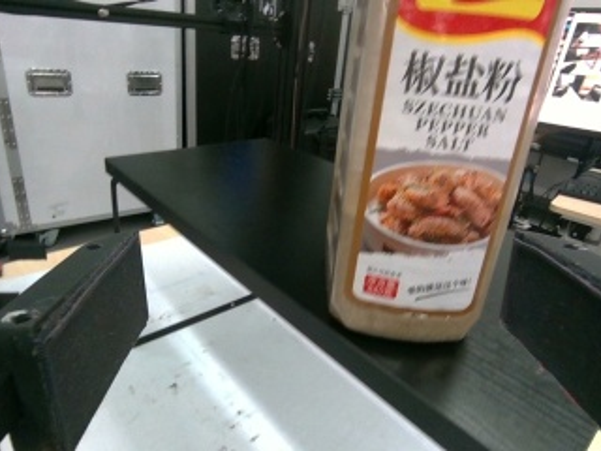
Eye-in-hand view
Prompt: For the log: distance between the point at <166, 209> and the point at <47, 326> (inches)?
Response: 9.8 in

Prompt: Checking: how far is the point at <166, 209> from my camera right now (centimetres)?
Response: 29.9 cm

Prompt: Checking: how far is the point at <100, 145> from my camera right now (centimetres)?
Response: 182.6 cm

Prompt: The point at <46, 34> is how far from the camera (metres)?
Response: 1.564 m

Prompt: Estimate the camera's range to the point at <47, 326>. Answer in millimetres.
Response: 59 mm

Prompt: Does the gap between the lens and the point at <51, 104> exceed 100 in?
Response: no

